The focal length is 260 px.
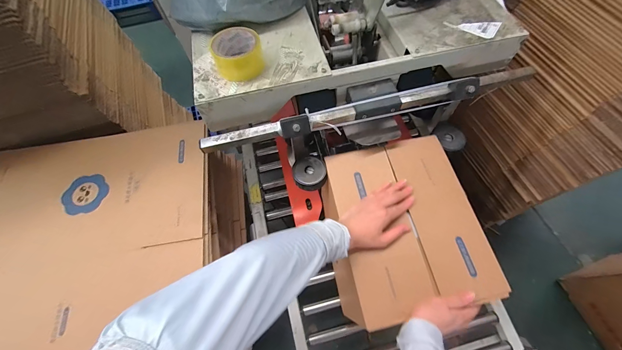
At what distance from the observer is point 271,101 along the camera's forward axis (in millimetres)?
537

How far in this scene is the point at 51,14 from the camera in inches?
28.18

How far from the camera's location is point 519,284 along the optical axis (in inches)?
52.03

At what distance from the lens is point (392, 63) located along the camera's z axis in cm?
52.4

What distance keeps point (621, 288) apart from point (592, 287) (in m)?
0.102

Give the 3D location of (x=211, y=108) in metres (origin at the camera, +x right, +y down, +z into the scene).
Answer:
(-0.193, -0.128, 0.509)

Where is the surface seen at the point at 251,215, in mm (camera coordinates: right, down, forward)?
(-198, 135, 883)

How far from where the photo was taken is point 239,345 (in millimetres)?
258

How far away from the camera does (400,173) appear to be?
54.8 cm

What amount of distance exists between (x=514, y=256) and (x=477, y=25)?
1283 millimetres

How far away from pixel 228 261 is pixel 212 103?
1.074ft

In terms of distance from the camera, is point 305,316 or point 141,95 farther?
point 141,95

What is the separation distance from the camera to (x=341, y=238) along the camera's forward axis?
441mm

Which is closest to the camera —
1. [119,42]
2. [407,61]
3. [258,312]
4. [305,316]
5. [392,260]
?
[258,312]

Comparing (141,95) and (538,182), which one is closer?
(538,182)

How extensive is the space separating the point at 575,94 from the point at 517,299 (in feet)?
3.782

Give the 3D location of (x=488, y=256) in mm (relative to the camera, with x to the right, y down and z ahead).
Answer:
(329, 151, 488)

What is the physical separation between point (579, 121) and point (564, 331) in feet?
3.851

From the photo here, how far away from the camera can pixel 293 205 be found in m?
0.792

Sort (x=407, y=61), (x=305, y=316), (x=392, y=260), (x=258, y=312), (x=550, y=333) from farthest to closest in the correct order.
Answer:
1. (x=550, y=333)
2. (x=305, y=316)
3. (x=407, y=61)
4. (x=392, y=260)
5. (x=258, y=312)

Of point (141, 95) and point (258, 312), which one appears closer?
point (258, 312)

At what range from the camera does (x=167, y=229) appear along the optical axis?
24.65 inches

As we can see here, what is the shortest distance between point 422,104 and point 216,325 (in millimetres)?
532
